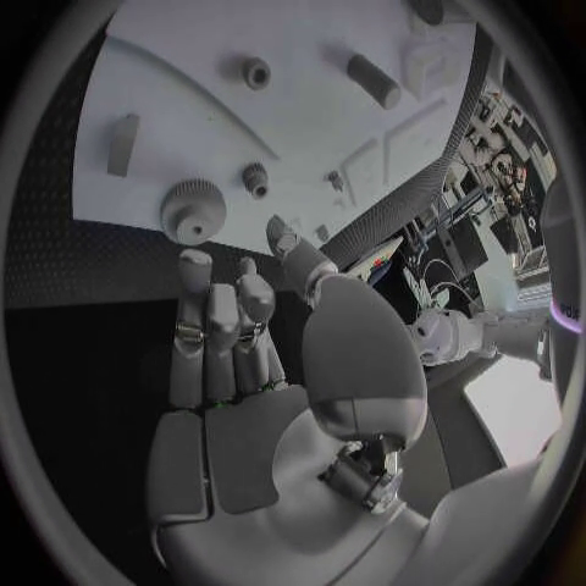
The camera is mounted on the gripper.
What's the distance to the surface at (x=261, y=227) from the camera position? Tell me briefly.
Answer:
Seen from the camera, the surface at (x=261, y=227) lies at a depth of 21.1 cm.
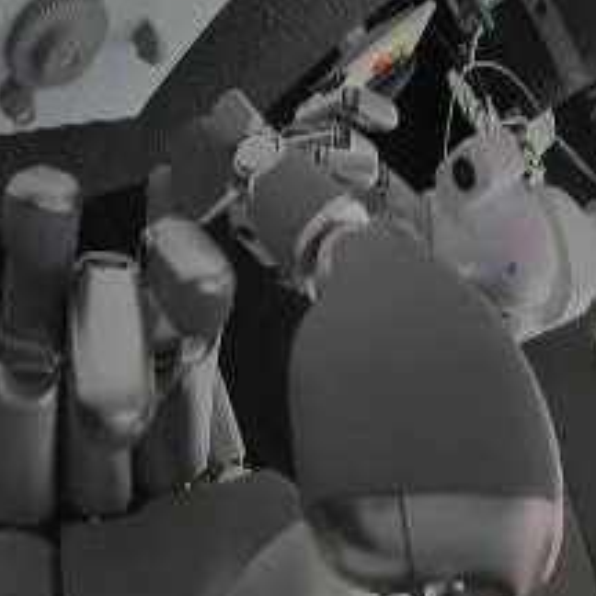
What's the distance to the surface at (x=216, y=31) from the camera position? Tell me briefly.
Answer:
Seen from the camera, the surface at (x=216, y=31) lies at a depth of 30.4 cm.
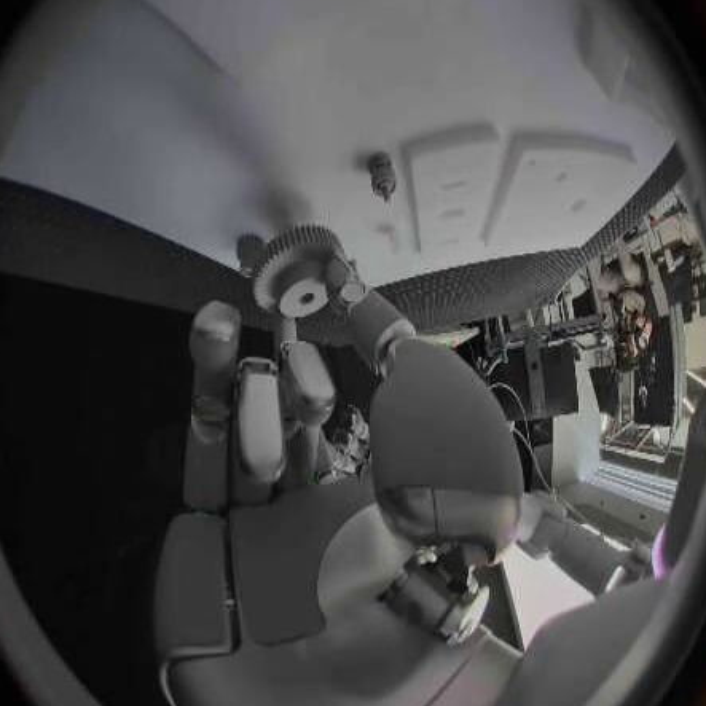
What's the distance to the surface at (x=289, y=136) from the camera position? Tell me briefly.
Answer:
Seen from the camera, the surface at (x=289, y=136) lies at a depth of 7.9 cm.
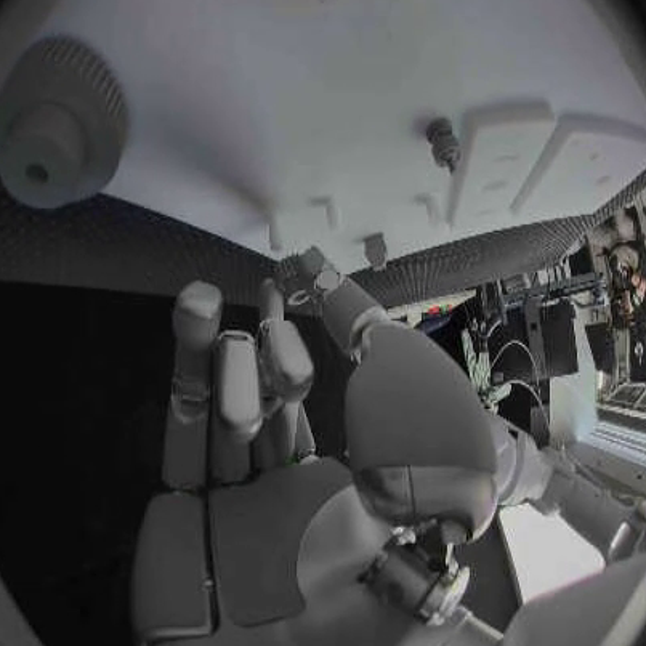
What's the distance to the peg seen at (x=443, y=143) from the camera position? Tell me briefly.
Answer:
Seen from the camera, the peg seen at (x=443, y=143) lies at a depth of 7.8 cm.
